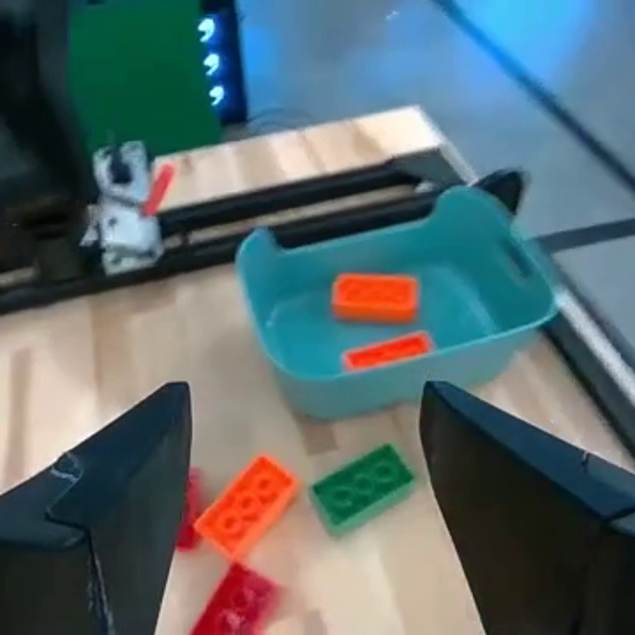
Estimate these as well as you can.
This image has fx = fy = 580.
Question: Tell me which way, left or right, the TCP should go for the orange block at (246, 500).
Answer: left

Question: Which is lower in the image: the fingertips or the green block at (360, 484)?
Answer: the green block at (360, 484)

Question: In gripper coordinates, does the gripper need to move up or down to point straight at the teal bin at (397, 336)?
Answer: down

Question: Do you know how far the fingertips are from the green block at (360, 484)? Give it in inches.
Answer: 11.0

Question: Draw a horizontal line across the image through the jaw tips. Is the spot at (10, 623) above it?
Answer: no

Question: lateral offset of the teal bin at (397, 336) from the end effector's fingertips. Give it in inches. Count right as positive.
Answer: 3.7

